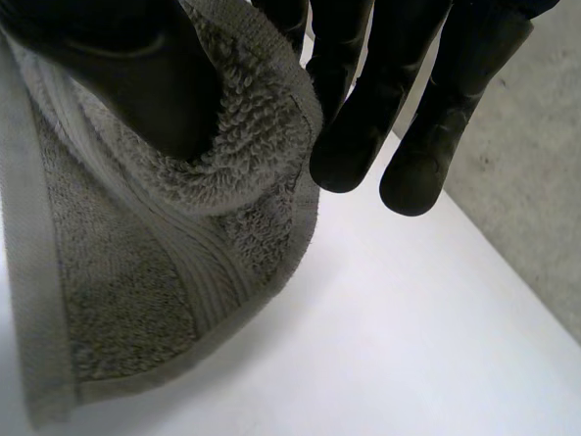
Point <571, 102> is how far from the camera? I need it in mm. Answer: Somewhere near 529 millimeters.
Report the depth value at point <518, 128>. I need it in mm. Answer: Looks like 569 millimeters.
What's the camera's distance to point <578, 177>? I need it in mm. Answer: The depth is 541 millimeters.
What's the length of the vector from point <534, 128> to point <518, 128>? I need it in mm. Answer: My estimate is 20 millimeters.
Estimate the distance between the camera and point <521, 121>. I need it in mm. Answer: The depth is 565 millimeters.
what depth is point <534, 128> at
I need it in mm. Answer: That's 558 millimeters.
